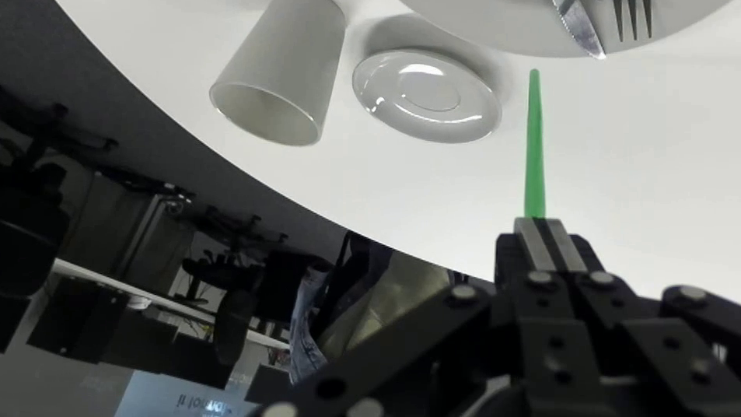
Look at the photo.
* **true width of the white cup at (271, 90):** 7.3 centimeters
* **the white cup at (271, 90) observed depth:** 37.6 centimeters
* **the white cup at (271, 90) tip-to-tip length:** 12.7 centimeters
